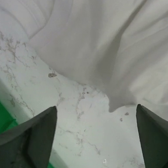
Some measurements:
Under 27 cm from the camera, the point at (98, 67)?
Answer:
yes
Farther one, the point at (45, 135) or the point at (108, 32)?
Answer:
point at (108, 32)
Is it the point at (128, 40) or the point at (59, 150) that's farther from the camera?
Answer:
point at (59, 150)
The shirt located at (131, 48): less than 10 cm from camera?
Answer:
no
